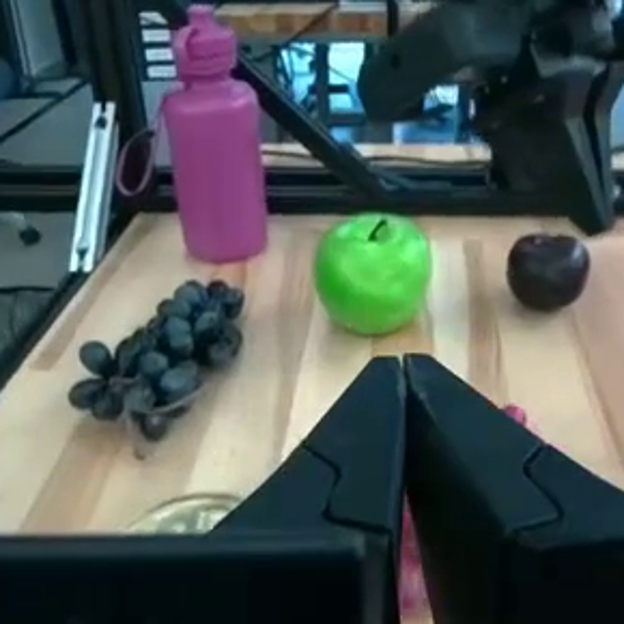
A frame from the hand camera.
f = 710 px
Operator: Hey, how wide's the pull-tab lid @ (205, 39)?
A) 1.0in B) 1.8in C) 0.3in D) 0.6in
Robot: B
Operator: How much distance separates the camera from the pull-tab lid @ (205, 39)?
A) 13.8in B) 19.9in C) 6.7in D) 9.6in
Robot: B
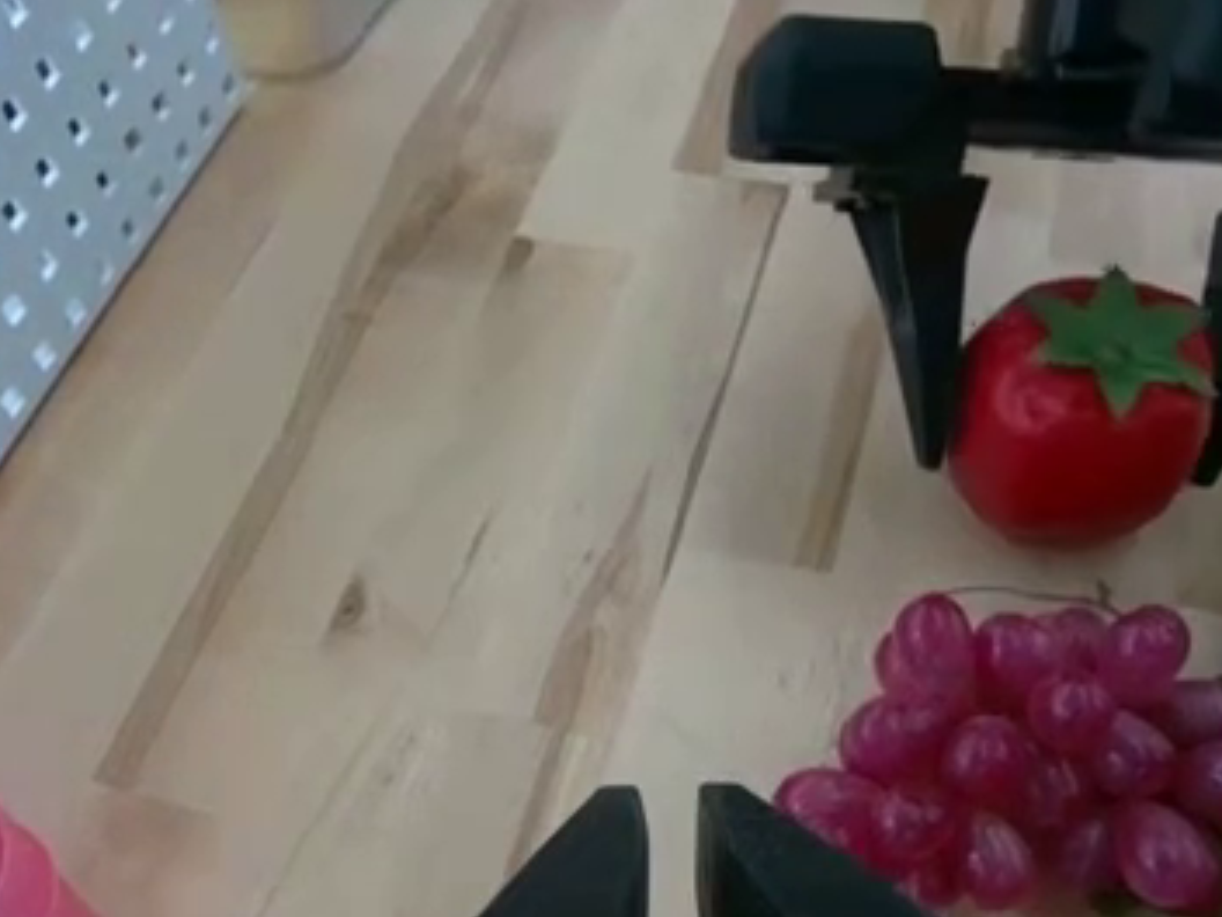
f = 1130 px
Operator: Hey, how wide's the tomato @ (1088, 362)?
A) 2.2in B) 3.2in C) 4.8in
Robot: A
Operator: How much distance separates the camera from the tomato @ (1088, 362)?
A) 4.8in B) 46.7in C) 21.9in D) 10.3in
Robot: D
